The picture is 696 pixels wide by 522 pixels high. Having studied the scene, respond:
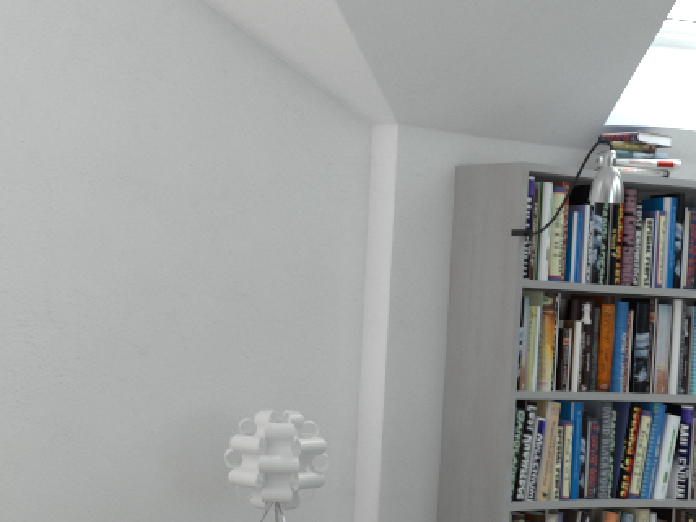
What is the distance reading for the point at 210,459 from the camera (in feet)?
15.3

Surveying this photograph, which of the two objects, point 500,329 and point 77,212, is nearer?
point 77,212

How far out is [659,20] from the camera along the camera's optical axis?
4.82 metres

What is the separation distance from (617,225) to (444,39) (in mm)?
985

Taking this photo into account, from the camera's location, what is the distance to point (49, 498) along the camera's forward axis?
4.30m

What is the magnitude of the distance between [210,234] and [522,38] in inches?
47.2

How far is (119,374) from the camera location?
175 inches

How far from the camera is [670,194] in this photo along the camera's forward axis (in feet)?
17.2

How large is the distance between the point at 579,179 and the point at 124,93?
164 centimetres

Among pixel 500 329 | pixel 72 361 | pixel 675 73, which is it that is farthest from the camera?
pixel 675 73

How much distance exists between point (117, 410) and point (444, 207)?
4.57 feet

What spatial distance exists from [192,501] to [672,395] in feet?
5.77

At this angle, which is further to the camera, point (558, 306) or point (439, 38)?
point (558, 306)

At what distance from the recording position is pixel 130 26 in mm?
4462

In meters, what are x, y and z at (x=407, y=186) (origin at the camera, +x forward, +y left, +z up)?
(4.98, -0.21, 0.26)

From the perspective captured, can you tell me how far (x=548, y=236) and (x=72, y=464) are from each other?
1.77m

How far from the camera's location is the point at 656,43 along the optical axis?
17.5ft

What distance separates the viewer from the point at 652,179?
5.10m

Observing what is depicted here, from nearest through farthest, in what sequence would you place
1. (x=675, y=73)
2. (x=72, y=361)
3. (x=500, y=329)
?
(x=72, y=361) < (x=500, y=329) < (x=675, y=73)

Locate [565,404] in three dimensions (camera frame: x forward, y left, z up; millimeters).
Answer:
(5042, -766, -505)

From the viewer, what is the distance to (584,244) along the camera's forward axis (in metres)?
5.01

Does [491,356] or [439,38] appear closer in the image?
[439,38]

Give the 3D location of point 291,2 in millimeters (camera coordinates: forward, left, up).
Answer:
(4386, 167, 774)
